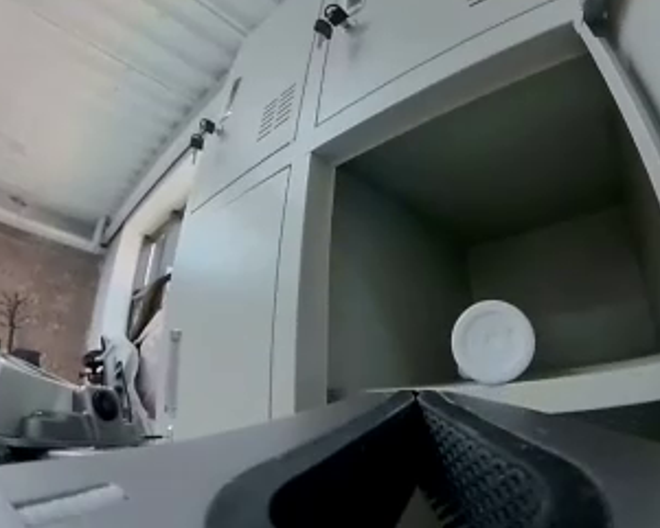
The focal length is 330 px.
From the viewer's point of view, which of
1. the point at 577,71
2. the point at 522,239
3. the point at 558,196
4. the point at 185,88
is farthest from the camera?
the point at 185,88

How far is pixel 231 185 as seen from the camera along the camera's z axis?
1.376ft

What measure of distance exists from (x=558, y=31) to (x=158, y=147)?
3183 millimetres

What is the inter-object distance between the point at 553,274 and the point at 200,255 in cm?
51.1

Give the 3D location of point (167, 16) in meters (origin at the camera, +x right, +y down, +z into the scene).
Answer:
(-0.999, -1.333, 1.565)

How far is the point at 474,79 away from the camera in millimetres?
195

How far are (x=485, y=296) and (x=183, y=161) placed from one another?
2.596 meters

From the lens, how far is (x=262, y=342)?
287mm

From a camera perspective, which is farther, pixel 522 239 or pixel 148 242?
pixel 148 242

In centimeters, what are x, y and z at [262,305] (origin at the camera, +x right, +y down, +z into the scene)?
(-5.9, 3.6, 29.8)

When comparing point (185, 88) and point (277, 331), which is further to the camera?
point (185, 88)

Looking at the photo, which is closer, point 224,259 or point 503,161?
point 503,161

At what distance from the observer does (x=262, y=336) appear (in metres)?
0.288

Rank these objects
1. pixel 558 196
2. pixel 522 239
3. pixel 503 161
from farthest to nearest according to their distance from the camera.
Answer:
pixel 522 239, pixel 558 196, pixel 503 161

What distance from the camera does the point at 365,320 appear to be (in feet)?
1.090

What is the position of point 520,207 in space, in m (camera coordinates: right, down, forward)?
(0.262, -0.076, 0.402)

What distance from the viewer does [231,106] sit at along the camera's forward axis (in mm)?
535

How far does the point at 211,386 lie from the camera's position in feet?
1.108

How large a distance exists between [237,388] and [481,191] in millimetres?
344

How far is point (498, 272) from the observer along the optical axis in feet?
1.668

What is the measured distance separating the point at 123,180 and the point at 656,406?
4.038 m

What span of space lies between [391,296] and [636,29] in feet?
1.077

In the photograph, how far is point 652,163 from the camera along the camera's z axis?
0.096m
